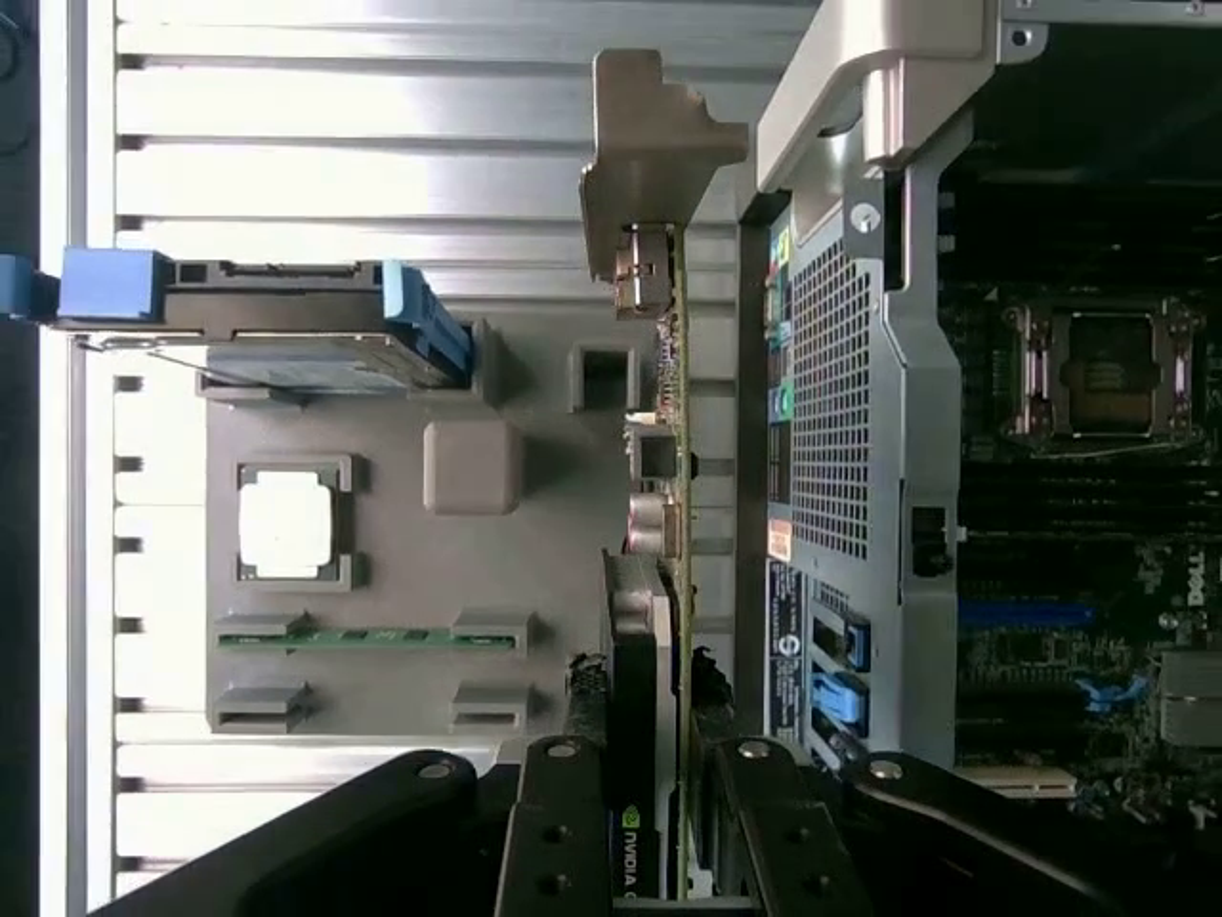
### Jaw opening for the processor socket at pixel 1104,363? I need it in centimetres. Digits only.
8.6

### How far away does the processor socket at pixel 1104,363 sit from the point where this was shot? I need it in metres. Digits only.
0.362

